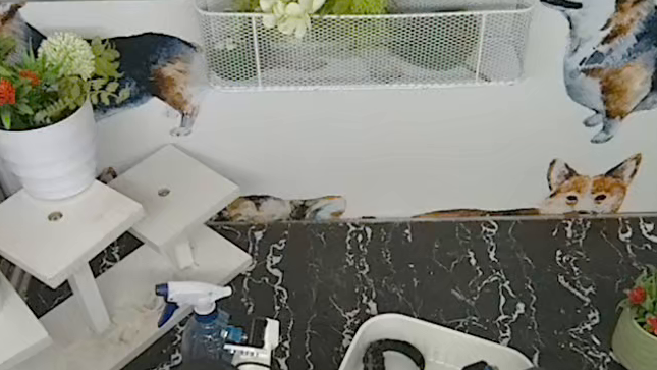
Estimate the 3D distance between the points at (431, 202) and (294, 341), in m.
0.352
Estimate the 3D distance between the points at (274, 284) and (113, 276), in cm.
24.6
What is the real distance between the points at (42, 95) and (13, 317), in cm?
26.9
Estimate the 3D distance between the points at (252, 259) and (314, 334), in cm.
17.8
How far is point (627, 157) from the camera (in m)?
1.204
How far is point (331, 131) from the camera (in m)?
1.150
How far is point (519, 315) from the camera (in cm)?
112.2
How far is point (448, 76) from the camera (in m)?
0.927
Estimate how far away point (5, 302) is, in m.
0.932
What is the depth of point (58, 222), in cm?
93.7
